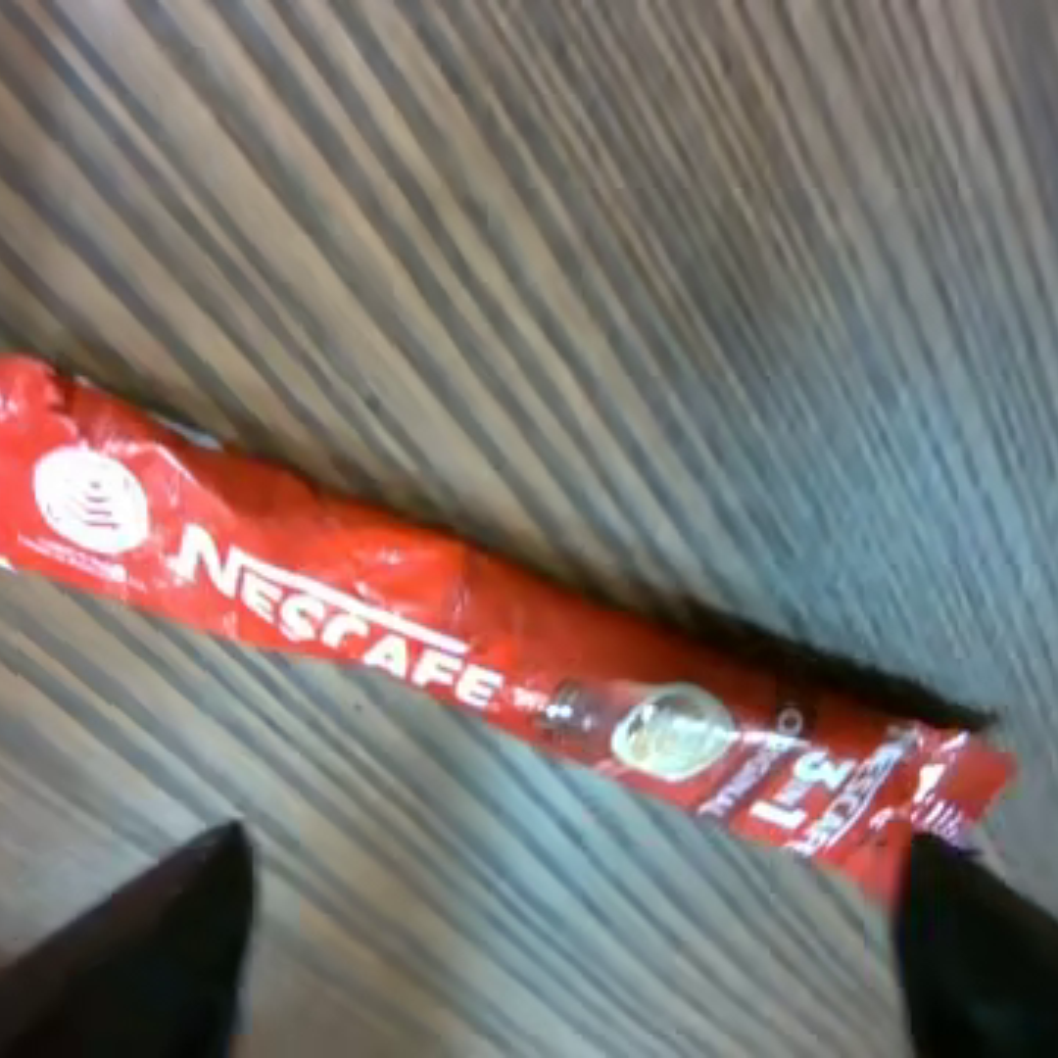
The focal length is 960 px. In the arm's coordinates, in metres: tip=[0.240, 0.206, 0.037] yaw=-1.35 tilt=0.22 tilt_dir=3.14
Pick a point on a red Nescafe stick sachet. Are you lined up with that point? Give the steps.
Red Nescafe stick sachet: pixel (465, 636)
Where the gripper would land: (592, 562)
Gap right in the picture ≈ -0.017 m
Gap up in the picture ≈ -0.008 m
Picture right, in the arm's axes = (cos(yaw), sin(yaw)) = (cos(-1.35), sin(-1.35)) = (0.219, -0.976)
Picture up, in the arm's axes = (-sin(yaw), cos(yaw)) = (0.976, 0.219)
Move = gap right × picture right + gap up × picture up = -0.017 × (0.219, -0.976) + (-0.008) × (0.976, 0.219) = (-0.012, 0.015) m
New position = tip + move = (0.240, 0.206) + (-0.012, 0.015) = (0.228, 0.221) m
Distance to move = √((-0.012)² + 0.015²) = 0.019 m
Lined up (within 0.02 m)? 0.019 < 0.02, so yes
